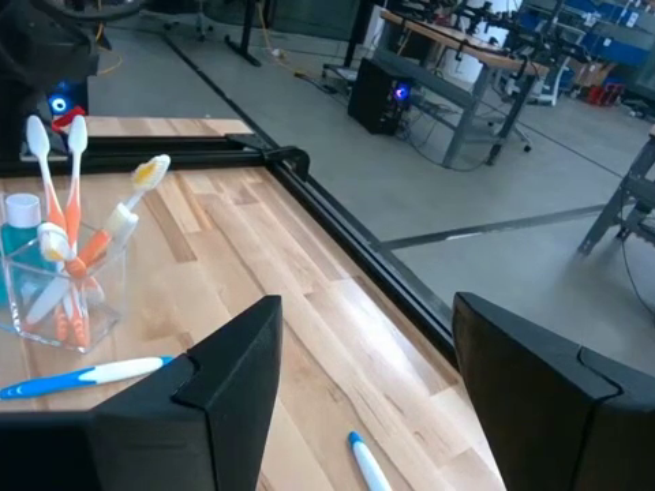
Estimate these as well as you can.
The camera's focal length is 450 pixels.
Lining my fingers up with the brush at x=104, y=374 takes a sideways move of 188 mm to the left.
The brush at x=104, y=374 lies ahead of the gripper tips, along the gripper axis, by 186 mm.
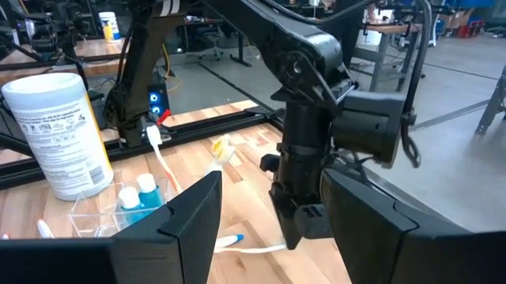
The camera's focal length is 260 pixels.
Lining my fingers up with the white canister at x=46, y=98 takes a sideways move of 323 mm to the left.
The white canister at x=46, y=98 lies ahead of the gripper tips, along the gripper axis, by 287 mm.
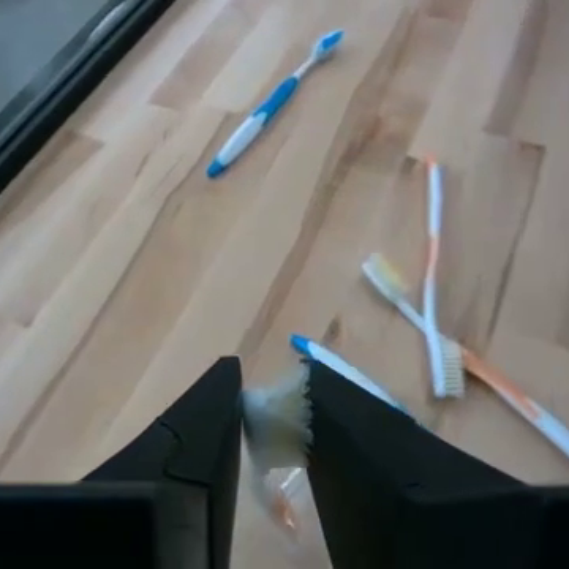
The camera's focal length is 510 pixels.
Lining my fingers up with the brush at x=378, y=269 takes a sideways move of 87 mm to the right.
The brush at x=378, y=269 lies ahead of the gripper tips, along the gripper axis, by 211 mm.
